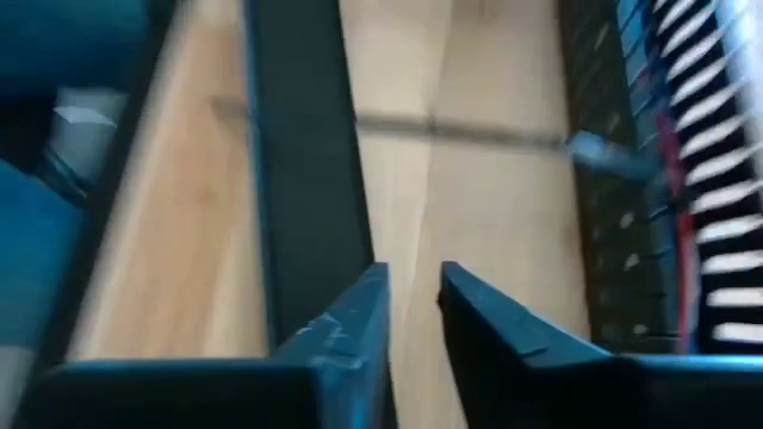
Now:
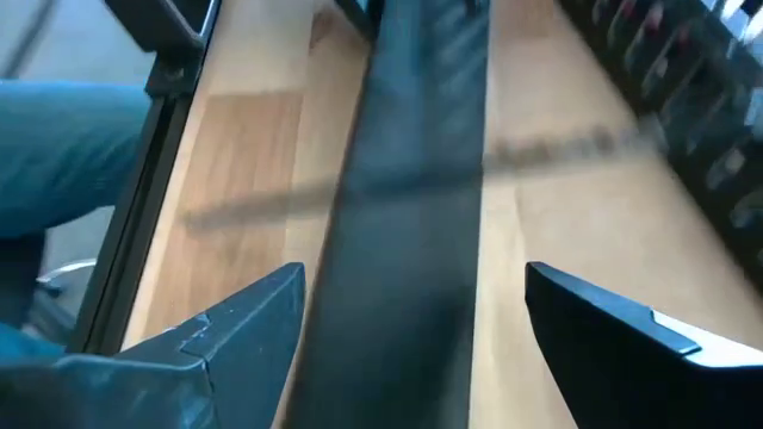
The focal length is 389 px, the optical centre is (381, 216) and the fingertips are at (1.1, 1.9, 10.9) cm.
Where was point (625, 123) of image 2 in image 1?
[560, 126]
